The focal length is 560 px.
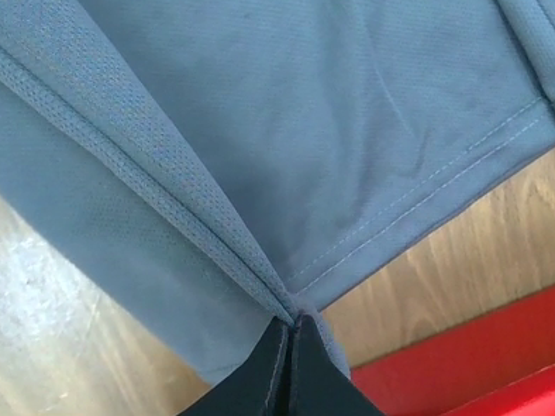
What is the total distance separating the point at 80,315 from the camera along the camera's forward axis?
0.670ft

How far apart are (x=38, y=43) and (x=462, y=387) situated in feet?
0.556

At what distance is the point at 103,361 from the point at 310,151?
111 millimetres

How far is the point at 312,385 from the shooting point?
0.094 meters

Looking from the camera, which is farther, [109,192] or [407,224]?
[407,224]

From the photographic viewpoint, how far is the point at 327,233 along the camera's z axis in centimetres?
21.3

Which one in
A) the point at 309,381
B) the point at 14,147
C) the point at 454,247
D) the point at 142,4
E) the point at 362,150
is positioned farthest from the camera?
the point at 454,247

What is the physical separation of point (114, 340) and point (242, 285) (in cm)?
8.5

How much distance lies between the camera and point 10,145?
14.9 centimetres

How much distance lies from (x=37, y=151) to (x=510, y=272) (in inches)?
7.54

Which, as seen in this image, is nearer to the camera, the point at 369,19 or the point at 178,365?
the point at 369,19

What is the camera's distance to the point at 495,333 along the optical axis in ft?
0.722

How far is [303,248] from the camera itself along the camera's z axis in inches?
8.37

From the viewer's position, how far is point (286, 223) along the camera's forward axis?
0.208 metres

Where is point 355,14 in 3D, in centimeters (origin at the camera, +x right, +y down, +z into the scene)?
(2.7, -6.5, 19.2)

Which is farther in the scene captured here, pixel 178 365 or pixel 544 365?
pixel 178 365

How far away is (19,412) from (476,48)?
0.219m

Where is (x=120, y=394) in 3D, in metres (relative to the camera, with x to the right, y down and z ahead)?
(-0.062, 0.073, 0.216)

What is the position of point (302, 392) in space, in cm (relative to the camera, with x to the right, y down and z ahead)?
(0.4, 3.1, 9.0)

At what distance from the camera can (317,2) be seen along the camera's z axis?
18.9 centimetres

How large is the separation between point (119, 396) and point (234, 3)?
151 mm

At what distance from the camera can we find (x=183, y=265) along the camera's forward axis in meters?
0.156

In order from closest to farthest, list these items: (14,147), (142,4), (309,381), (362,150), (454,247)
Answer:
(309,381)
(14,147)
(142,4)
(362,150)
(454,247)
